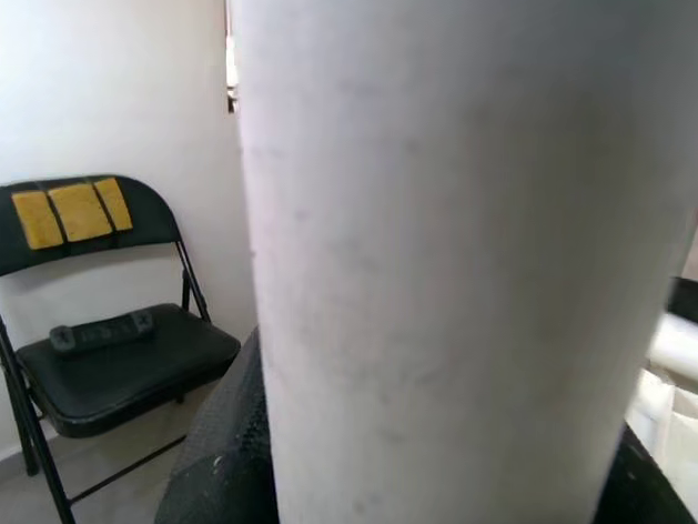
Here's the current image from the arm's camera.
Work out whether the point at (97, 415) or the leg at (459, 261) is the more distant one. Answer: The point at (97, 415) is further.
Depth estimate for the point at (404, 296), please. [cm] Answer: Close to 5.3 centimeters.
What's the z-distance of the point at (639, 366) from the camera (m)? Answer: 0.065 meters, roughly.
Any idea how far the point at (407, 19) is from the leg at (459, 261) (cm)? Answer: That's roughly 2.7 centimeters.
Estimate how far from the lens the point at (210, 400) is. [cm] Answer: Around 7.4 centimeters.
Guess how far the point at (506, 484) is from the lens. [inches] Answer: I'd estimate 2.4 inches.
